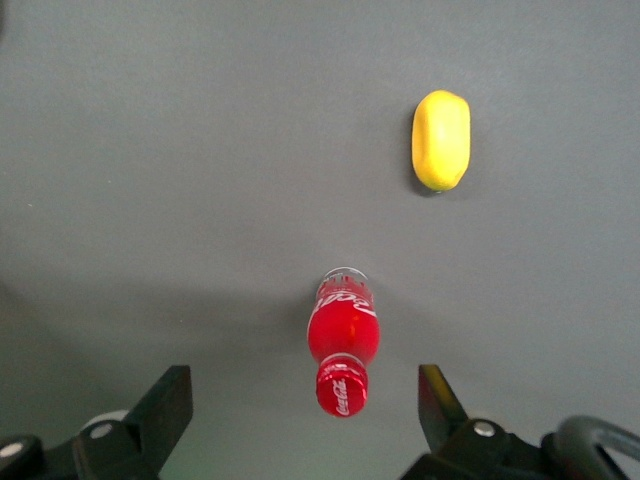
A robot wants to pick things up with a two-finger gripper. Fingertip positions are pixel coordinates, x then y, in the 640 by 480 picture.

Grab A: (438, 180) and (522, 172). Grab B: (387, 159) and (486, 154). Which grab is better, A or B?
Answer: B

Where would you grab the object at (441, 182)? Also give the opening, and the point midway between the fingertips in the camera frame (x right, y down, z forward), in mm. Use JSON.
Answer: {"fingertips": [[400, 144], [472, 142]], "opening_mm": 64, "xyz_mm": [99, -86, 342]}

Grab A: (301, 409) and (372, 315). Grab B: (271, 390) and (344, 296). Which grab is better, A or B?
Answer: A

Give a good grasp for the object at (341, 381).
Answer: [[300, 366], [384, 366]]

